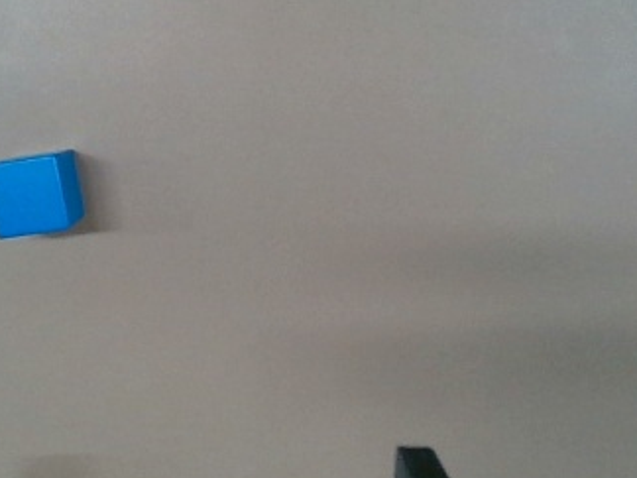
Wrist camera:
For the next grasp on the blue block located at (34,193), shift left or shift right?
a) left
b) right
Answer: a)
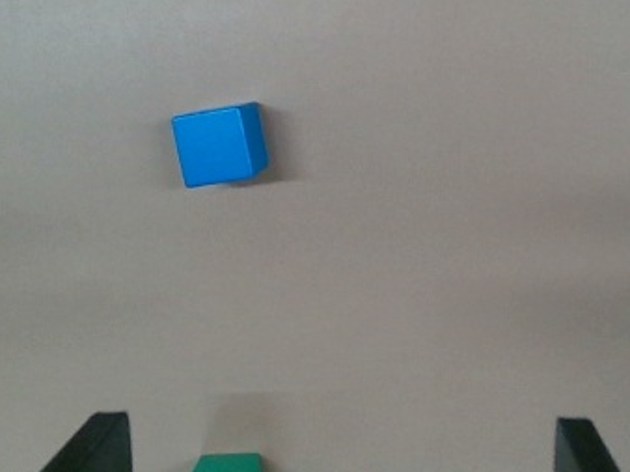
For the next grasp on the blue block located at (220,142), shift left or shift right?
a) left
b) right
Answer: a)
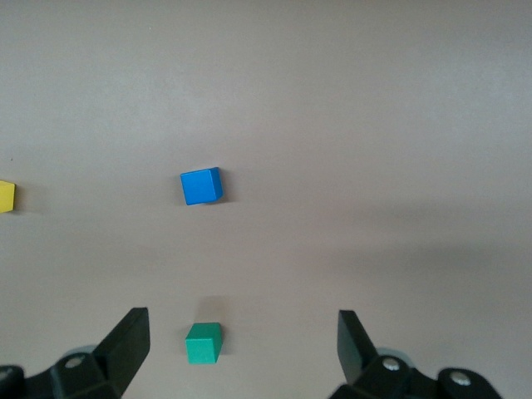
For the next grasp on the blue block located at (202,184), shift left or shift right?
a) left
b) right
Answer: a)
